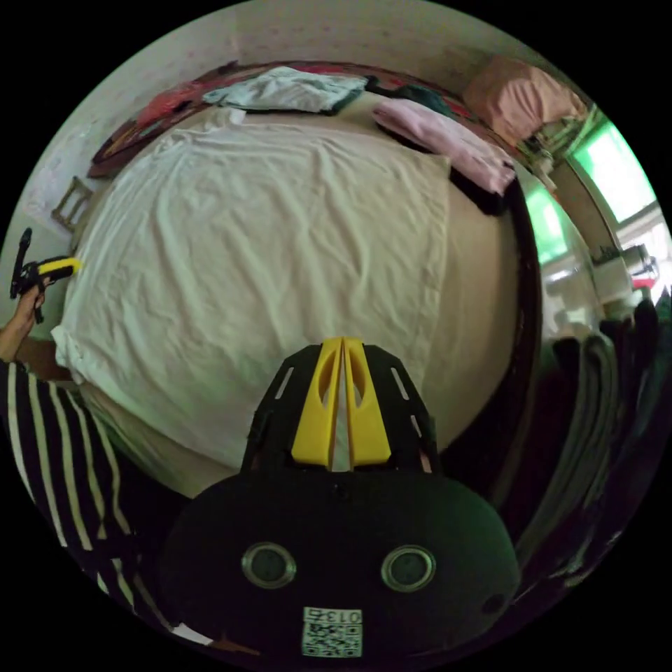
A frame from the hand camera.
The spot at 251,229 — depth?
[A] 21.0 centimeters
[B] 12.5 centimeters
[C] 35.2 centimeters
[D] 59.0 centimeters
[A] 21.0 centimeters
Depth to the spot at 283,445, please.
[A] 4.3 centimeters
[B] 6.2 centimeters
[B] 6.2 centimeters
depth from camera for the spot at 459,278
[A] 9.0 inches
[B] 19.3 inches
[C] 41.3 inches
[A] 9.0 inches
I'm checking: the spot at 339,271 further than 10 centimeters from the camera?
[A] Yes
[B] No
[A] Yes
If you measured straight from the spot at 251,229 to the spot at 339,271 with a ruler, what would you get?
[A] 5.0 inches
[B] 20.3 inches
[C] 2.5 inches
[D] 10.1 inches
[A] 5.0 inches
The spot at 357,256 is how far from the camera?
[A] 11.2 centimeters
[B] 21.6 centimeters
[B] 21.6 centimeters
